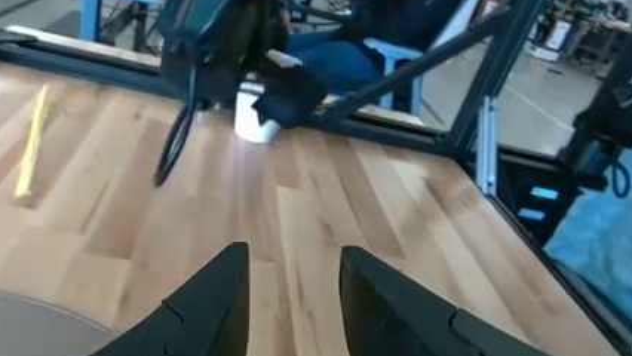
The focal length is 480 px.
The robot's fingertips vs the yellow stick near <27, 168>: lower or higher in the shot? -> Lower
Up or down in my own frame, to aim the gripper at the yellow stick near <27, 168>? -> down
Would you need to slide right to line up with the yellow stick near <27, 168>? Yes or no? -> No
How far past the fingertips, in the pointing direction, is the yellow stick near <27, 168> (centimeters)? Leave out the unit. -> 35.8
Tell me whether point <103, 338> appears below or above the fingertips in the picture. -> Below
